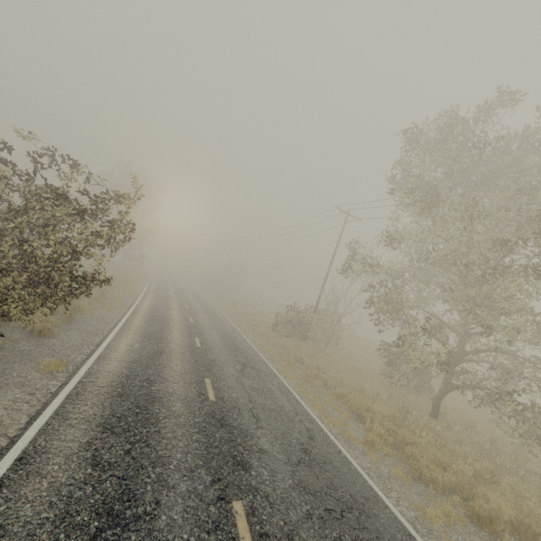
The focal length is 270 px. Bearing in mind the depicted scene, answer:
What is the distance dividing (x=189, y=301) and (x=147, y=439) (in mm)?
21250

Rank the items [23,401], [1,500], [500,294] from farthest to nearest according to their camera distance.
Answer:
[500,294]
[23,401]
[1,500]

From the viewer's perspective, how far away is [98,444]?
508 centimetres

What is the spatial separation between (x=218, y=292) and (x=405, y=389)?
31038mm

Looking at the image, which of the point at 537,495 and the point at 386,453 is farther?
the point at 537,495

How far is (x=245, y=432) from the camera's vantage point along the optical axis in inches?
269

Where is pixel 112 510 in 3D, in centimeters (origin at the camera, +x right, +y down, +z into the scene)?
(-228, 346, 389)

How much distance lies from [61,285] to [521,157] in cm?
1689

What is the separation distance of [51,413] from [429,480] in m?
9.57

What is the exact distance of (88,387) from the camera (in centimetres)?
690

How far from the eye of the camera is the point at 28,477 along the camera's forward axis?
13.4 feet

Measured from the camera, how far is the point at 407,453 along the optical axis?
27.6 feet

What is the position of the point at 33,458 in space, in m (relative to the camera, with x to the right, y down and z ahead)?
(-3.89, 3.08, 4.43)

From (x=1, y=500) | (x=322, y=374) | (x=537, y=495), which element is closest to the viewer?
(x=1, y=500)

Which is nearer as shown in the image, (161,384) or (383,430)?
(161,384)

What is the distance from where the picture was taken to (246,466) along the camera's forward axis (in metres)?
5.60

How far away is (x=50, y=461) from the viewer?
445cm

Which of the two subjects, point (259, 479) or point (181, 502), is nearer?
point (181, 502)

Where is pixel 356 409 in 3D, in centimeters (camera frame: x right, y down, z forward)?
(352, 571, 1111)

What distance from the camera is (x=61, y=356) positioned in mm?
8484

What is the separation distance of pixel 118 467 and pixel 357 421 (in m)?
8.56

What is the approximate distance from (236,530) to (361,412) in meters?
8.22
